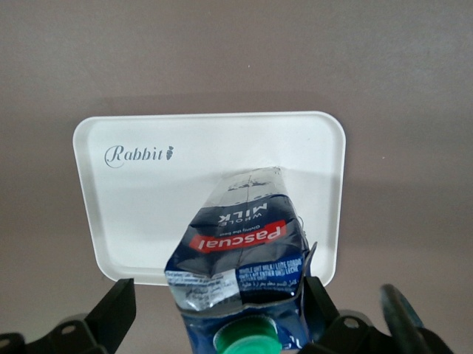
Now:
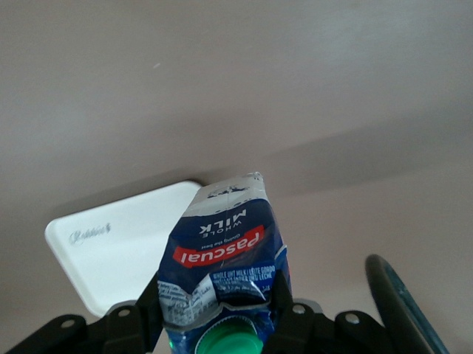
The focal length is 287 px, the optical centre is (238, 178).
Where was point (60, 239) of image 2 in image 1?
[91, 151]
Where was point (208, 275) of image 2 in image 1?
moved
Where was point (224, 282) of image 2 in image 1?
moved
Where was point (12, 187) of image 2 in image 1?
[44, 49]
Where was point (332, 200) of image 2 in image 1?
out of view
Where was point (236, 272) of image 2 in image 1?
moved
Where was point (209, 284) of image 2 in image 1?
moved
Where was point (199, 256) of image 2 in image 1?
moved
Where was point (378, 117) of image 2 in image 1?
out of view
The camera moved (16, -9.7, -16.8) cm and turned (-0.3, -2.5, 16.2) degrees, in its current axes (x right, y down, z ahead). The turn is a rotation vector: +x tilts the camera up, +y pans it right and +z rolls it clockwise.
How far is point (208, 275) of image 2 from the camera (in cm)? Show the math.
Match in image 1: it moved, so can't triangulate
Estimated depth ≈ 12.4 cm
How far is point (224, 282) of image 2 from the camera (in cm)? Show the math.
Match in image 1: it moved, so can't triangulate
Estimated depth ≈ 12.4 cm
